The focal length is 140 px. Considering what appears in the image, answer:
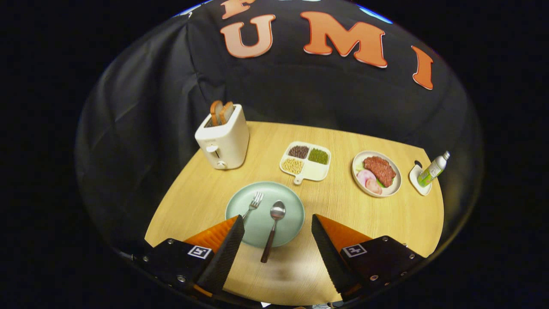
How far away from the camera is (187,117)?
0.684 metres

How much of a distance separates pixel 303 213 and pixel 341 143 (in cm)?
38.5

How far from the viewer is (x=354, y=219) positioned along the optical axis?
310mm

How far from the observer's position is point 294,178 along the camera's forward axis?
0.431 m

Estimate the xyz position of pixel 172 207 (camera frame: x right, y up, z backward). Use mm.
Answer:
(-360, -183, -351)

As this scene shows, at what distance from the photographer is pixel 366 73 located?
0.379 metres

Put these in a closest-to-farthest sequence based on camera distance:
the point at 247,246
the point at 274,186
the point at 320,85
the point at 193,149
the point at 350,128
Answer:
the point at 247,246 < the point at 274,186 < the point at 320,85 < the point at 350,128 < the point at 193,149

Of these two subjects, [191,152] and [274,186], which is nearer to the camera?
[274,186]

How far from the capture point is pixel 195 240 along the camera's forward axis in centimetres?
8.1

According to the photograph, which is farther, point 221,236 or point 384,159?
point 384,159

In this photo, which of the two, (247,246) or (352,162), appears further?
(352,162)

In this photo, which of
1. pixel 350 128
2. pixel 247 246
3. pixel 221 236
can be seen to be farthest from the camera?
pixel 350 128

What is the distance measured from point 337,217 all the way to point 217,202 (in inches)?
13.53

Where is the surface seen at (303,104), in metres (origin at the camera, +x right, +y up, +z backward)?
(0.119, 0.309, -0.632)

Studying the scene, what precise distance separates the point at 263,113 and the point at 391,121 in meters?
0.700

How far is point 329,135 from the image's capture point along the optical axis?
592 millimetres

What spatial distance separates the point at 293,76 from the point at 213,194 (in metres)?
0.621

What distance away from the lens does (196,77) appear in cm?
56.2

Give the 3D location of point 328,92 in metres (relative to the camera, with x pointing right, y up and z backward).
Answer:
(0.222, 0.344, -0.530)

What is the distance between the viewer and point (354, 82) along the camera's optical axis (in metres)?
0.441

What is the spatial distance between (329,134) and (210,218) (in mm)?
594

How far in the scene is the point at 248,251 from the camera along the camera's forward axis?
27.6 centimetres

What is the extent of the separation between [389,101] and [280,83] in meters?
0.522
